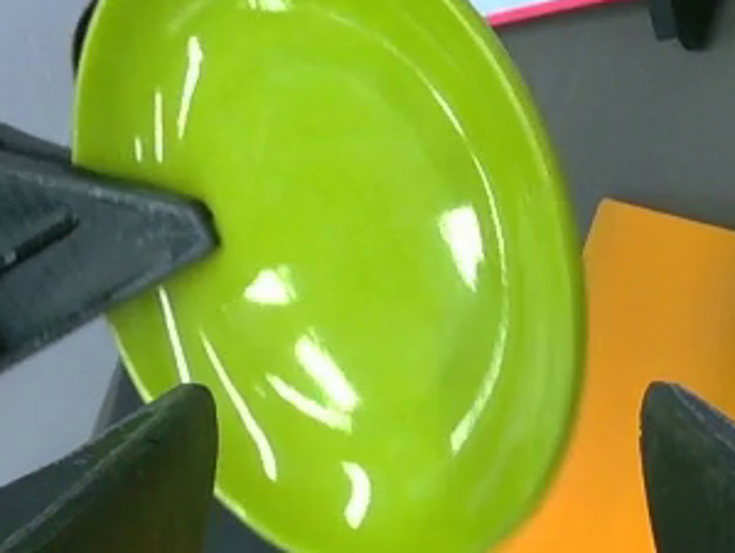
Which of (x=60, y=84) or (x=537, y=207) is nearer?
(x=537, y=207)

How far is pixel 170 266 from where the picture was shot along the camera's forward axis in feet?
0.794

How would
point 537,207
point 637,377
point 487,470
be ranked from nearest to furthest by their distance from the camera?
point 537,207 → point 487,470 → point 637,377

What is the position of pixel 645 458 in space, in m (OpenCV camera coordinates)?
(0.042, 0.027, 0.142)

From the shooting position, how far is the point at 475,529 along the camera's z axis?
189mm

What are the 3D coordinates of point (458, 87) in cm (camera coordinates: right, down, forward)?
(1.7, -3.4, 17.4)

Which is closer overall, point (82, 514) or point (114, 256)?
point (82, 514)

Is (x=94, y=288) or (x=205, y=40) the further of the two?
(x=94, y=288)

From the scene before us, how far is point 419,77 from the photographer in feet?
0.610

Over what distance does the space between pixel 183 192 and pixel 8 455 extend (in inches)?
26.83

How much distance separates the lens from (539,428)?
17.3 centimetres

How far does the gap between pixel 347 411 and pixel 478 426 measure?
4.2 cm

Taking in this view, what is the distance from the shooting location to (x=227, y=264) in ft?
0.804

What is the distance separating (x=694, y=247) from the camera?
36.2 centimetres

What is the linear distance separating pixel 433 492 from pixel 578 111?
289mm

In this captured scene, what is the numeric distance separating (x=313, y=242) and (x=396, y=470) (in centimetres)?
5.6

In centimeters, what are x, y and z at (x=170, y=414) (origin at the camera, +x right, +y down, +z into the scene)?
(-2.5, 1.8, 12.7)

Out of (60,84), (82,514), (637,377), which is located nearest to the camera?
(82,514)

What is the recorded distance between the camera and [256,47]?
0.702ft

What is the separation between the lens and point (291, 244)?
231mm

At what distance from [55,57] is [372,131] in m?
0.673

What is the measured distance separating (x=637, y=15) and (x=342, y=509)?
30.5cm

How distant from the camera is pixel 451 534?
0.640ft
